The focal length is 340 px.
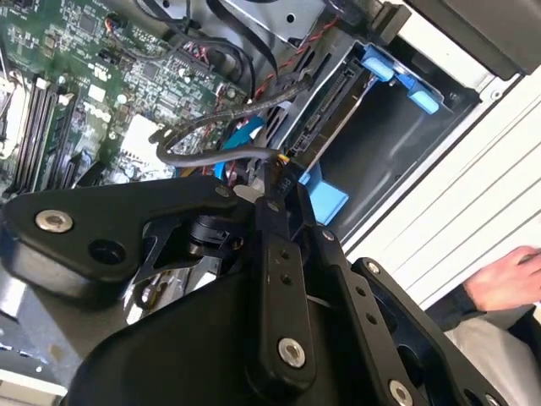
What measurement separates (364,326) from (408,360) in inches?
1.20

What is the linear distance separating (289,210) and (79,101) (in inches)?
10.75

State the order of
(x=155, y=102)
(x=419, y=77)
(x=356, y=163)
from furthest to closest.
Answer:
1. (x=155, y=102)
2. (x=356, y=163)
3. (x=419, y=77)

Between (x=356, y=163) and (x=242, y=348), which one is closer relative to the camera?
(x=242, y=348)

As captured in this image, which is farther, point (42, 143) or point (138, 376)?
point (42, 143)

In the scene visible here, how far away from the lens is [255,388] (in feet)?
0.206

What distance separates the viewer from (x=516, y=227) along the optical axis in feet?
1.335

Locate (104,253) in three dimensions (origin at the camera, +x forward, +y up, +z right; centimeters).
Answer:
(7.2, -1.1, -3.5)

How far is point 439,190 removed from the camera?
0.379 metres

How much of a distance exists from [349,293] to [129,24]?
293 mm

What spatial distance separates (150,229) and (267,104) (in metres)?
0.129

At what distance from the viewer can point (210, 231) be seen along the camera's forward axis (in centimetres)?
10.8

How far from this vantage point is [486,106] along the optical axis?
161 mm

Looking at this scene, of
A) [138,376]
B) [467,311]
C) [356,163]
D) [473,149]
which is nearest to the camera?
[138,376]

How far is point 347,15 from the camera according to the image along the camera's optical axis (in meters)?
0.168

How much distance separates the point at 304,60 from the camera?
0.703 feet

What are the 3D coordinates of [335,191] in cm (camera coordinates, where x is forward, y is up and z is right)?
(20.6, 0.6, 4.0)

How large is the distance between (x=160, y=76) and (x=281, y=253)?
0.265 metres

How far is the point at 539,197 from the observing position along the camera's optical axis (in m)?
0.380

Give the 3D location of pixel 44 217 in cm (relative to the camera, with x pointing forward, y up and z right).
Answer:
(6.8, -0.3, -4.6)

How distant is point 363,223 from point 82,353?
0.570ft

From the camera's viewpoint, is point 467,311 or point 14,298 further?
point 467,311

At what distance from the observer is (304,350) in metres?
0.068
